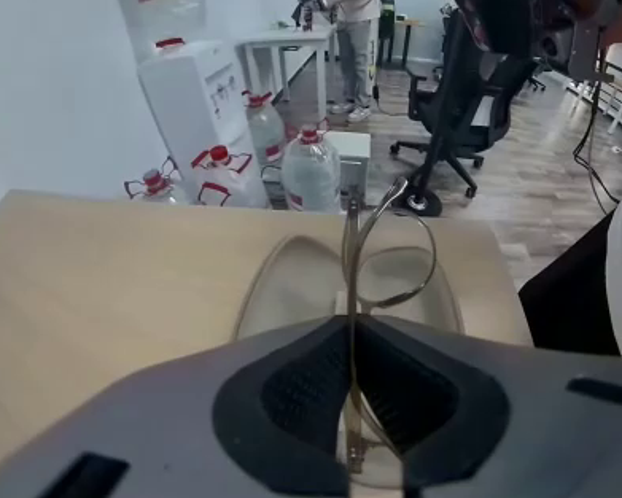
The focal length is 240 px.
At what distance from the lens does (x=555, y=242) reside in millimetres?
982

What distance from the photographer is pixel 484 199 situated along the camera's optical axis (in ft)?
4.012

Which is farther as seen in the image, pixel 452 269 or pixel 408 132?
pixel 408 132

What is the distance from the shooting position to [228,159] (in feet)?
2.749

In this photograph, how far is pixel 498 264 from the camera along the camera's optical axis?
0.697ft

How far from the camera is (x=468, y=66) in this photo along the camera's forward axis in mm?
599

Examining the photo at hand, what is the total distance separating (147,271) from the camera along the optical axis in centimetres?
25.0

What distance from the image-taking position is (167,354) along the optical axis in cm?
20.3

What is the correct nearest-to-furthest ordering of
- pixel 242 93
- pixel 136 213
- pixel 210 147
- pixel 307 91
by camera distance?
pixel 136 213 → pixel 210 147 → pixel 242 93 → pixel 307 91

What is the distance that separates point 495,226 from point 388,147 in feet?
3.128

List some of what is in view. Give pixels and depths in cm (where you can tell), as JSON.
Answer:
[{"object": "dispenser", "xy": [191, 102], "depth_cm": 77.0}, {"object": "case", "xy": [283, 284]}, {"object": "standing person", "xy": [347, 7], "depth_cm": 112.2}]

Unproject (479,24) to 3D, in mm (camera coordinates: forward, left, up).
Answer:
(108, -134, 176)

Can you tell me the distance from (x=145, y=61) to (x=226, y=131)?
436mm

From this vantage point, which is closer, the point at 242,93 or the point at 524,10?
the point at 524,10

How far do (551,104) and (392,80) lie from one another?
242.7cm

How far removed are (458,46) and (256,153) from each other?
3.720ft

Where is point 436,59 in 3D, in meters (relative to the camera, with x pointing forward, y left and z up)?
(2.729, -1.994, 3.007)

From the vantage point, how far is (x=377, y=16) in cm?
117.1
